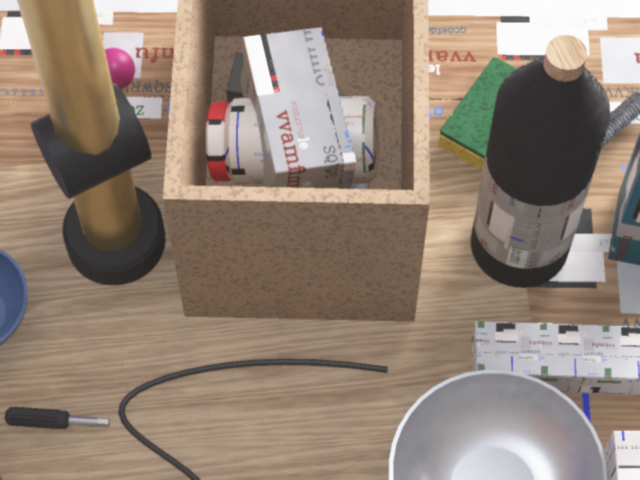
<question>What's the z-distance of the screwdriver at (x=50, y=418) from the camera?</question>
<answer>Around 1.37 metres.</answer>
<question>Report the depth value at the box at (x=297, y=110).</question>
<answer>Around 1.31 metres.</answer>
<question>How far from the box at (x=297, y=110) is the point at (x=434, y=101)?</question>
<answer>Around 0.25 metres.</answer>
<question>Distance of the point at (x=100, y=357) from the lens?</question>
<answer>Around 1.41 metres.</answer>
<question>Is the point at (x=540, y=182) nearer the camera than the point at (x=607, y=173), or is it the reverse?</question>
<answer>The point at (x=540, y=182).</answer>
